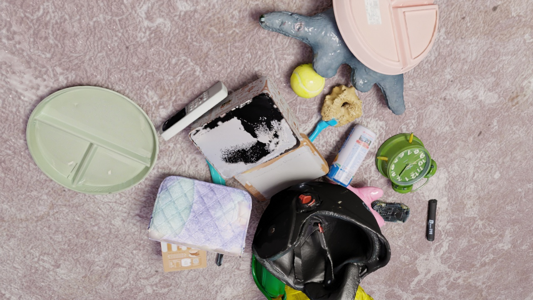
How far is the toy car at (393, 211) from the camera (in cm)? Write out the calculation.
Edge pixels: (371, 206), (410, 210)
Physical span ≈ 9.7 cm
Span in pixels = sqrt((410 - 371)^2 + (210 - 206)^2) = 39 px
Focal length ≈ 380 px
Distance from the camera = focal length * physical span / span in pixels = 380 * 9.7 / 39 = 94.5 cm
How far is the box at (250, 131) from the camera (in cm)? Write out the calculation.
Edge pixels: (225, 97), (285, 188)
Physical span ≈ 21.4 cm
Span in pixels = sqrt((285 - 225)^2 + (188 - 97)^2) = 109 px
Distance from the camera = focal length * physical span / span in pixels = 380 * 21.4 / 109 = 74.6 cm
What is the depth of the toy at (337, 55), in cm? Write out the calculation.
Edge pixels: (278, 11), (402, 113)
Physical span ≈ 29.3 cm
Span in pixels = sqrt((402 - 278)^2 + (113 - 11)^2) = 161 px
Distance from the camera = focal length * physical span / span in pixels = 380 * 29.3 / 161 = 69.2 cm
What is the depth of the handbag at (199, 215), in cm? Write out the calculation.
Edge pixels: (153, 205), (248, 224)
Physical span ≈ 19.7 cm
Span in pixels = sqrt((248 - 153)^2 + (224 - 205)^2) = 97 px
Distance from the camera = focal length * physical span / span in pixels = 380 * 19.7 / 97 = 77.2 cm
